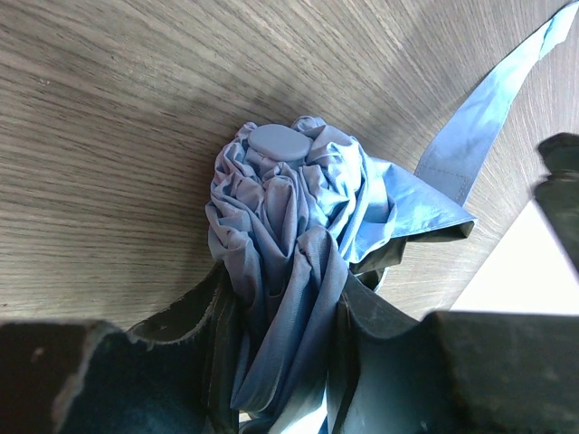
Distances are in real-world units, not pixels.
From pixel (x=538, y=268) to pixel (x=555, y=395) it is 28.3 inches.
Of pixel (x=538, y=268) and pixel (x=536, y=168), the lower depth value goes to pixel (x=536, y=168).
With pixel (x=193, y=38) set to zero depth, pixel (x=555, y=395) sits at -2.6 inches.
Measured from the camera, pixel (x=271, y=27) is 4.3 inches away.
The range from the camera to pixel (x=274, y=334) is 3.3 inches.
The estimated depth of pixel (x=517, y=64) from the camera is 9.7 inches.
